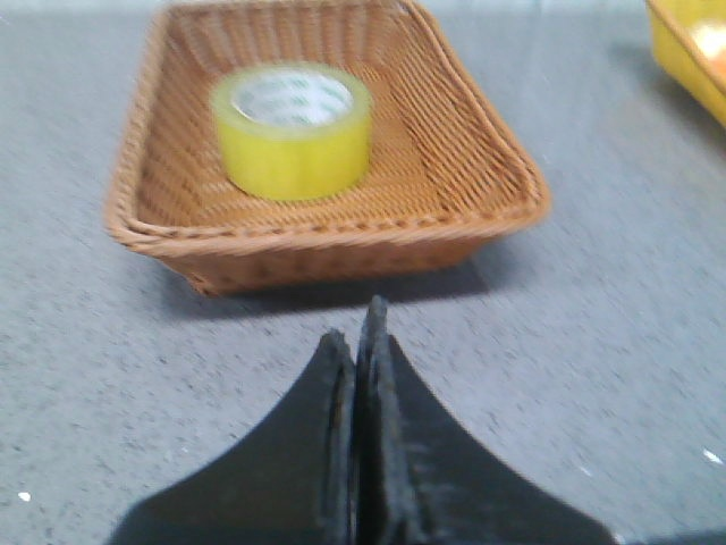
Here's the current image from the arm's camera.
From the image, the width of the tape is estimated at 10cm.
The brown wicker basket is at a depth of 37cm.
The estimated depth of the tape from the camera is 36cm.
